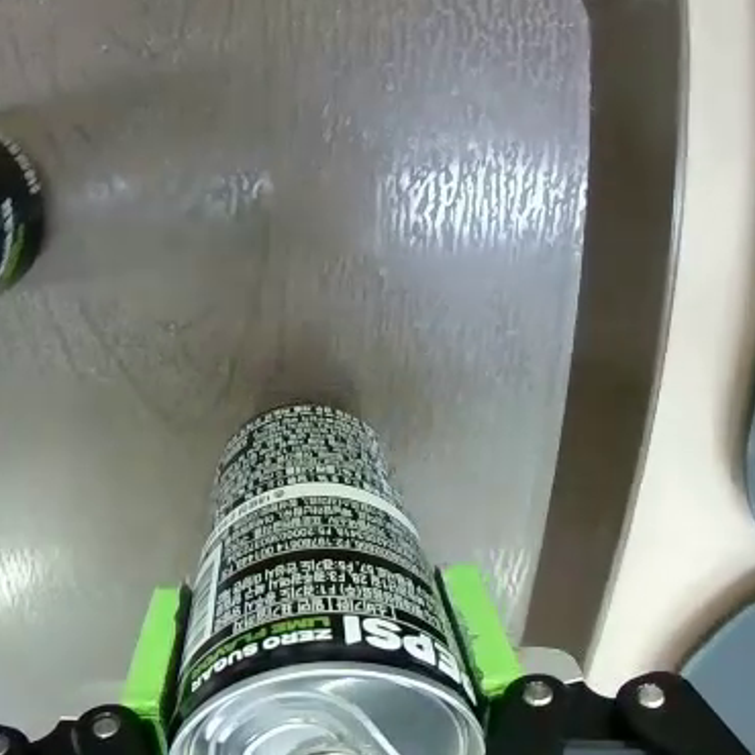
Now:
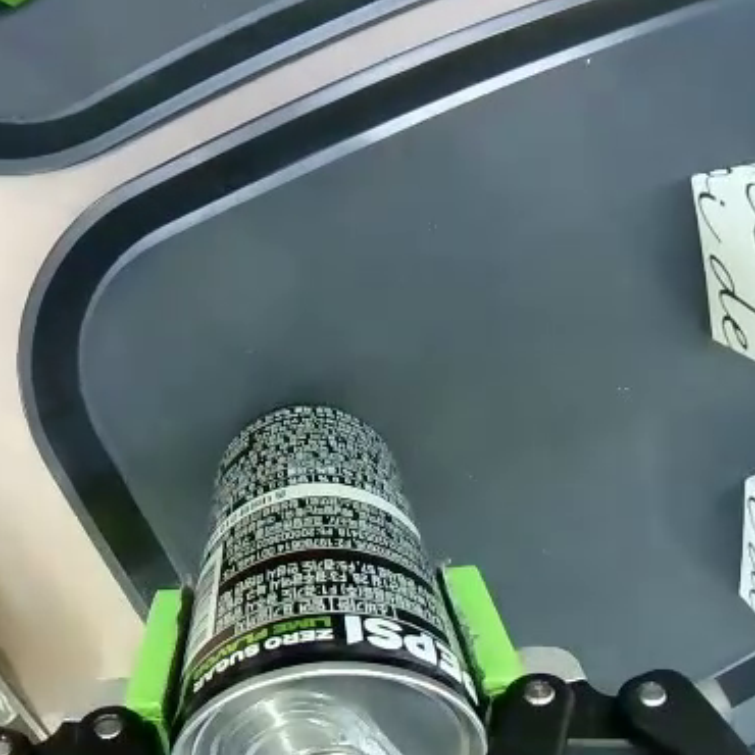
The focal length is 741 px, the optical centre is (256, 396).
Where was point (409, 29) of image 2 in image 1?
out of view
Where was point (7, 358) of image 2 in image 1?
[665, 629]
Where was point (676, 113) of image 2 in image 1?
out of view
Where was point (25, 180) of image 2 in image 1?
out of view
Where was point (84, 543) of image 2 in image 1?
hidden
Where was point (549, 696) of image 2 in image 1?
on the gripper
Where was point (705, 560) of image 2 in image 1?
out of view
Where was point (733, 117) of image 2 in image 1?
out of view
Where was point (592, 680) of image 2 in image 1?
out of view
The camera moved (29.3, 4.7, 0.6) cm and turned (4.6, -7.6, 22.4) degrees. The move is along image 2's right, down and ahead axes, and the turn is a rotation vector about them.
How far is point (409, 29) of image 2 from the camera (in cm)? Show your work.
Same point in image 1: out of view, so can't triangulate
Depth by eye ≈ 17.9 cm
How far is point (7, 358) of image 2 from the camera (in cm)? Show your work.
Same point in image 1: (665, 629)
Lens distortion: too large to triangulate
Depth by eye ≈ 21.4 cm
